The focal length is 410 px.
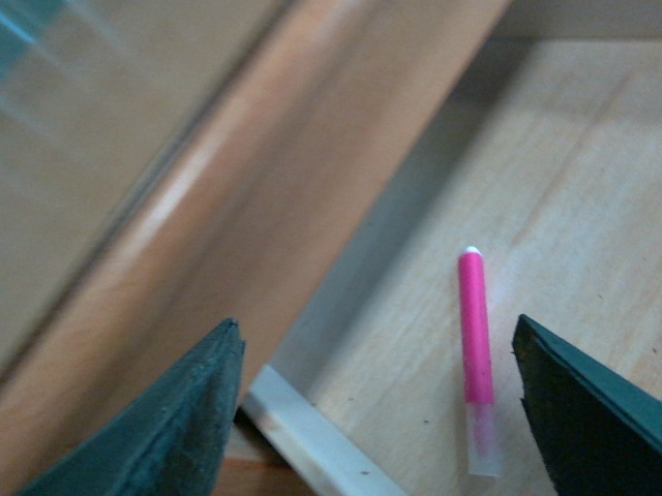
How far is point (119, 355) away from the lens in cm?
11.7

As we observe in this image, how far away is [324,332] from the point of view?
310mm

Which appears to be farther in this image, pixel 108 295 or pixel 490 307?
pixel 490 307

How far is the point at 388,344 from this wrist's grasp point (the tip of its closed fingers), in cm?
18.6

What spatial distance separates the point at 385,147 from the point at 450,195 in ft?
0.482

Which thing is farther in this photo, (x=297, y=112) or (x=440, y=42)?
(x=440, y=42)

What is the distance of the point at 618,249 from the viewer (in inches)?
9.10

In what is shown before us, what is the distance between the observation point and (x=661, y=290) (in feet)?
0.695

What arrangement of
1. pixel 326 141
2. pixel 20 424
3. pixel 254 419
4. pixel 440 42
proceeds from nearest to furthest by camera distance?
pixel 20 424 → pixel 326 141 → pixel 440 42 → pixel 254 419

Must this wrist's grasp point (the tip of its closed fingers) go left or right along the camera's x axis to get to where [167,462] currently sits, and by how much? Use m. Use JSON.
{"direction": "left", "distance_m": 0.037}

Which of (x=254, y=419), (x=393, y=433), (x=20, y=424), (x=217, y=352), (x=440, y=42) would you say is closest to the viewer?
(x=217, y=352)

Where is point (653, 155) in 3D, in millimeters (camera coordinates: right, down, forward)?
(194, -59, 245)

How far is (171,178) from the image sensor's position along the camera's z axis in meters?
0.113

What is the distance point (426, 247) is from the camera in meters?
0.303

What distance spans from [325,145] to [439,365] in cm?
16.7

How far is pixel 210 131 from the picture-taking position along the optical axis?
11.4cm

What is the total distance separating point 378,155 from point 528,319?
0.338ft

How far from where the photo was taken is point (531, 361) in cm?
9.1

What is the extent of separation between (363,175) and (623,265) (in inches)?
6.35

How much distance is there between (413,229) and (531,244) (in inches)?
3.39

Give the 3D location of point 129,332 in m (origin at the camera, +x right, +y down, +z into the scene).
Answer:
(-0.057, 0.022, 0.116)

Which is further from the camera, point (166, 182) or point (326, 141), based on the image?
point (326, 141)

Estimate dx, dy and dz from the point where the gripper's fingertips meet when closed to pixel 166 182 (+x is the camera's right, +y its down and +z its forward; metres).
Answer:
(-0.055, -0.038, 0.011)

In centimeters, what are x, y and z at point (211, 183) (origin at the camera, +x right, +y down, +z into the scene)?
(-3.4, -2.0, 11.6)

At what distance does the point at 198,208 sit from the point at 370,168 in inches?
3.37

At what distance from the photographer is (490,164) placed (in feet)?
0.992

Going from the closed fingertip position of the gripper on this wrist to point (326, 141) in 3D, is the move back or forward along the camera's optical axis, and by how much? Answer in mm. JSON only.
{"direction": "forward", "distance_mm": 49}
